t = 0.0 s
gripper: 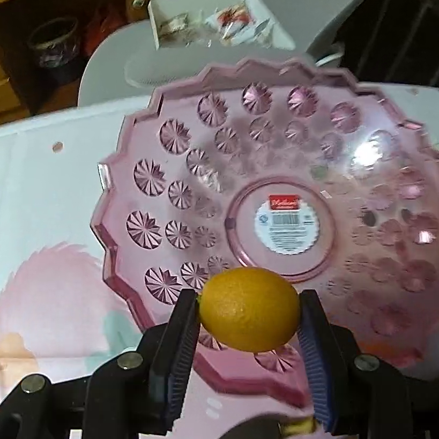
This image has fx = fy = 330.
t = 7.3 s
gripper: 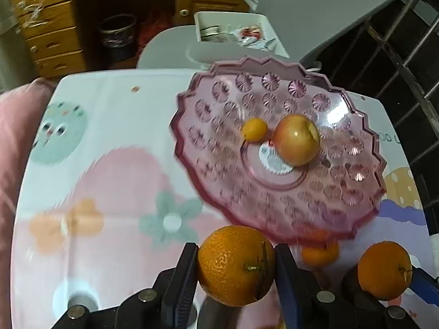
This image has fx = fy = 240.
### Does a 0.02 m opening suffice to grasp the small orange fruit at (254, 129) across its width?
No.

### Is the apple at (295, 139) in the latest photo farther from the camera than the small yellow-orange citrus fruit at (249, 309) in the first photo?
Yes.

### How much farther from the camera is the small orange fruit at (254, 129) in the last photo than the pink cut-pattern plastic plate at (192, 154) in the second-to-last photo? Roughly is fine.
0.04 m.

